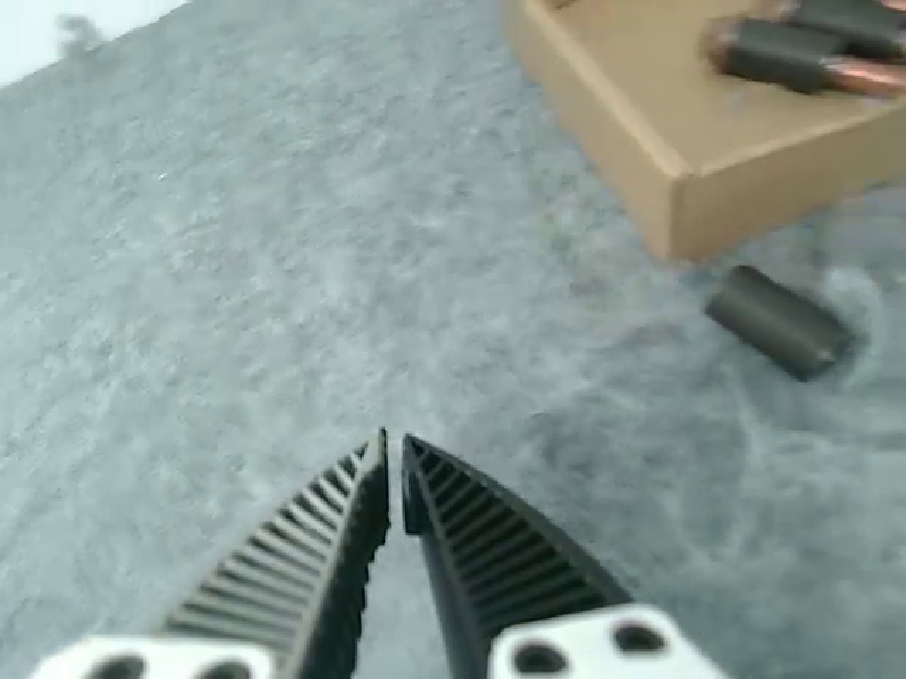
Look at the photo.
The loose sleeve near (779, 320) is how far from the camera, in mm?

165mm

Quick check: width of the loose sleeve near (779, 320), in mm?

19mm

